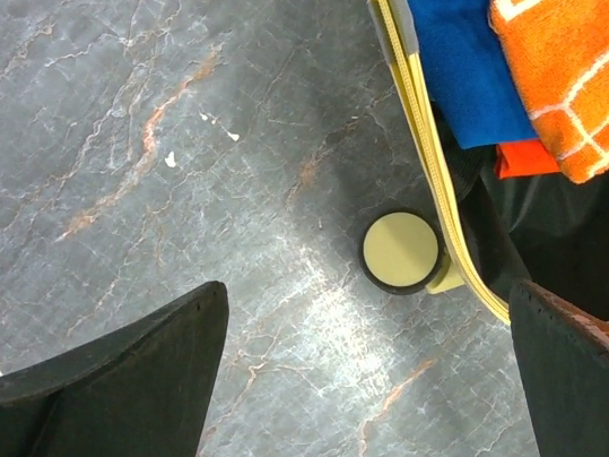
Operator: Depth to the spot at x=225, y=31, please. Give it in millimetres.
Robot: approximately 345 millimetres
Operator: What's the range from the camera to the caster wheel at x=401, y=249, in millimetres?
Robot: approximately 302 millimetres
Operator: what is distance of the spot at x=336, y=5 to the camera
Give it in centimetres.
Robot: approximately 33.6 centimetres
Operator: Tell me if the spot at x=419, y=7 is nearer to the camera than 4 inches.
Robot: nope
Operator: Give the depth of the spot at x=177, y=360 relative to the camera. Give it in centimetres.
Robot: approximately 11.5 centimetres
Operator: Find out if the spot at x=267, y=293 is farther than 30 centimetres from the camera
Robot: yep
